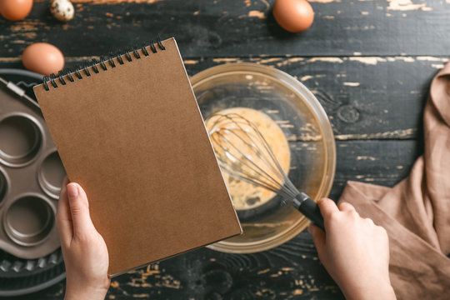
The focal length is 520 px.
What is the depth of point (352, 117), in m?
0.70
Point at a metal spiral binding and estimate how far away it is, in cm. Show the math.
Position in the image: (101, 64)
Endpoints: (43, 84), (162, 43)
Size in pixels = sqrt((162 - 43)^2 + (84 - 43)^2) = 126 px
Physical size ≈ 12.2 cm
Depth = focal length * physical size / size in pixels = 520 * 12.2 / 126 = 50.3 cm
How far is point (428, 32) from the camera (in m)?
0.70
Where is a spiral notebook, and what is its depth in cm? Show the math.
Position in the image: (139, 155)
Endpoints: (96, 62), (184, 250)
Size in pixels = sqrt((184 - 96)^2 + (250 - 62)^2) = 208 px
Physical size ≈ 20.5 cm
Depth = focal length * physical size / size in pixels = 520 * 20.5 / 208 = 51.2 cm
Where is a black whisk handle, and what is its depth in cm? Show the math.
Position in the image: (309, 209)
Endpoints: (297, 195), (324, 229)
Size in pixels = sqrt((324 - 297)^2 + (229 - 195)^2) = 43 px
Physical size ≈ 4.9 cm
Depth = focal length * physical size / size in pixels = 520 * 4.9 / 43 = 59.3 cm
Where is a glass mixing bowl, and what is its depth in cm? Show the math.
Position in the image: (296, 132)
Endpoints: (254, 63), (292, 237)
Size in pixels = sqrt((292 - 254)^2 + (237 - 63)^2) = 178 px
Physical size ≈ 23.2 cm
Depth = focal length * physical size / size in pixels = 520 * 23.2 / 178 = 67.8 cm
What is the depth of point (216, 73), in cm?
66.6
